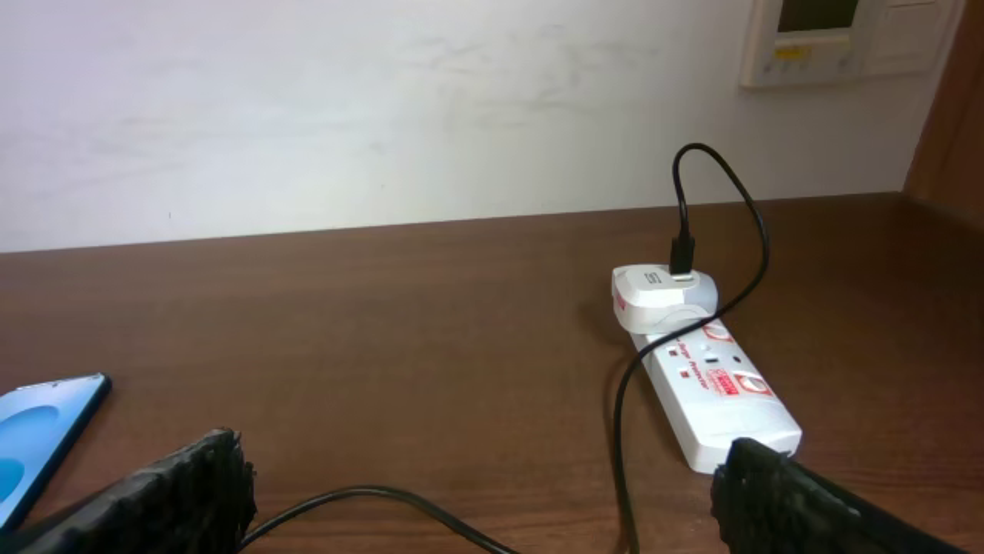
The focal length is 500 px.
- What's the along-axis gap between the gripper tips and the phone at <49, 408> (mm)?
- approximately 206 millimetres
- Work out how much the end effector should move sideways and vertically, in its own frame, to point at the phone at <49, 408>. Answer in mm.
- left by 312 millimetres, down by 160 millimetres
